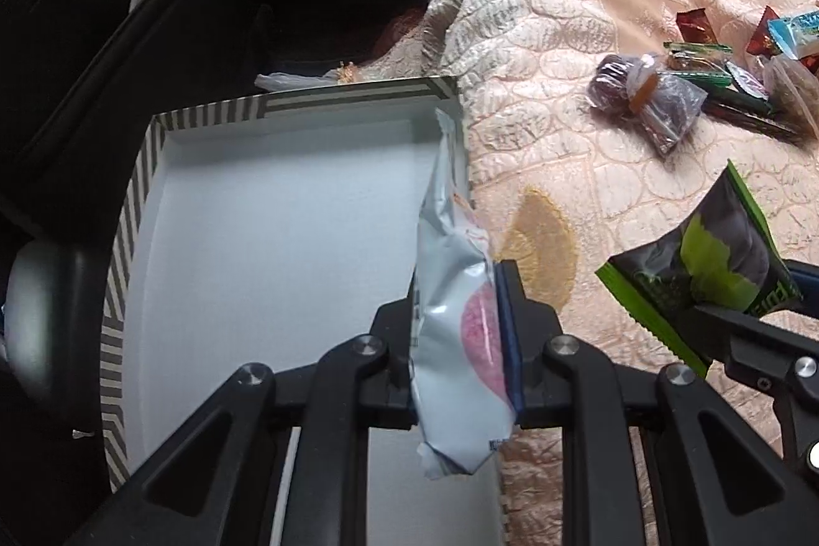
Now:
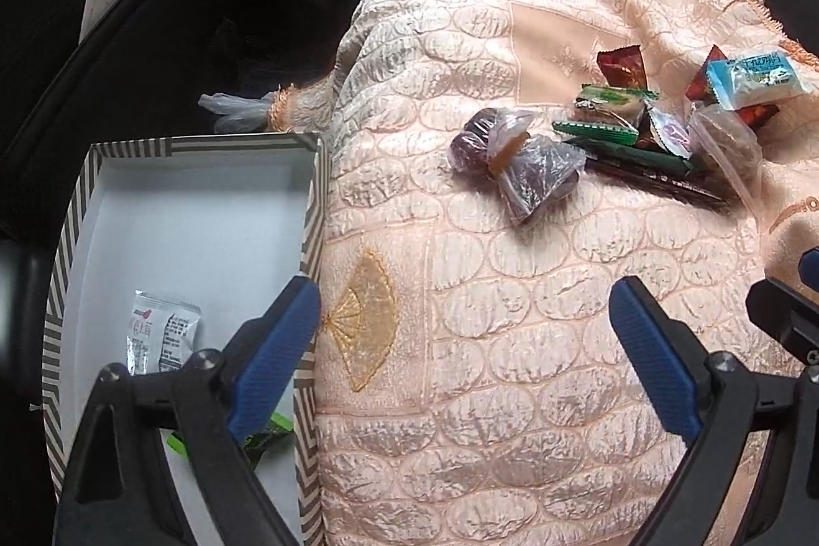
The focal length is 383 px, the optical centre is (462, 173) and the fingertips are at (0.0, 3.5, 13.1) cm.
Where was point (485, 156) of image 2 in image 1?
[625, 94]
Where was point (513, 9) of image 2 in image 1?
out of view
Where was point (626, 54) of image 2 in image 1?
[696, 15]
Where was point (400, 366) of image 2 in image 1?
[587, 298]
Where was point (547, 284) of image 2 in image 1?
[696, 204]
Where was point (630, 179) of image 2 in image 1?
[729, 117]
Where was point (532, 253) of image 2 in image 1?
[678, 178]
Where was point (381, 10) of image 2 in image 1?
out of view
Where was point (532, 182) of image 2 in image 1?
[674, 113]
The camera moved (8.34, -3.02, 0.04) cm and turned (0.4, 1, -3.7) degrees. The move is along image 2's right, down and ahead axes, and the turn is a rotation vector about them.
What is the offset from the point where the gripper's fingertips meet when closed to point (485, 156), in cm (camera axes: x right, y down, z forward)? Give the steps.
In image 1: (625, 94)
Lens distortion: too large to triangulate
Estimated depth ≈ 21.1 cm
Right of the camera = (x - centre x) · depth / focal length = (485 - 462) · 21.1 / 383 = 1.3 cm
Down from the camera = (y - centre y) · depth / focal length = (156 - 173) · 21.1 / 383 = -0.9 cm
Offset = (right, down, depth) - fingertips = (1.3, -0.9, 21.1) - (0.0, 3.5, 13.1) = (1.3, -4.4, 8.0) cm
Between the fingers? no
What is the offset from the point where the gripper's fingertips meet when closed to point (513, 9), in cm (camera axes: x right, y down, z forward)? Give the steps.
In image 1: out of view, so can't triangulate
Estimated depth ≈ 29.8 cm
Right of the camera ≈ 4.3 cm
Down from the camera ≈ -13.7 cm
Offset = (right, down, depth) - fingertips = (4.3, -13.7, 29.8) - (0.0, 3.5, 13.1) = (4.3, -17.2, 16.7) cm
Between the fingers? no
